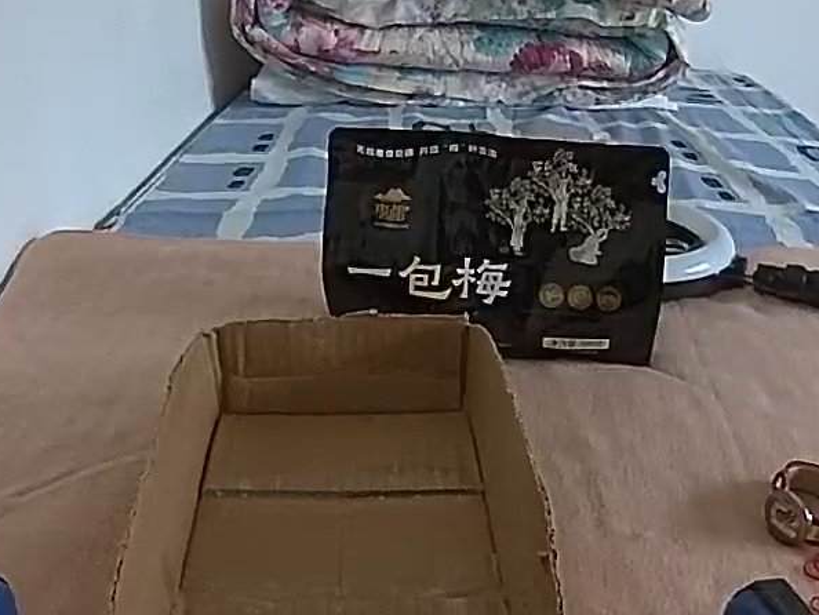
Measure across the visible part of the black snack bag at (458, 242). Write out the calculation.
Physical size ≈ 23.6 cm
Edges: (321, 230), (665, 260)
Apparent size = √((665 − 321)² + (260 − 230)²) = 345 px
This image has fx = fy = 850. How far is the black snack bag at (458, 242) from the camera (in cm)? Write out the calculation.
Distance from the camera = focal length × physical size ÷ apparent size = 850 × 23.6 ÷ 345 = 58.1 cm
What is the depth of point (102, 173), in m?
0.899
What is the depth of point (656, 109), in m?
1.298
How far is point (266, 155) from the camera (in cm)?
108.6
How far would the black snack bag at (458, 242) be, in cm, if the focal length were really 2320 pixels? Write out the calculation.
Distance from the camera = focal length × physical size ÷ apparent size = 2320 × 23.6 ÷ 345 = 158.7 cm
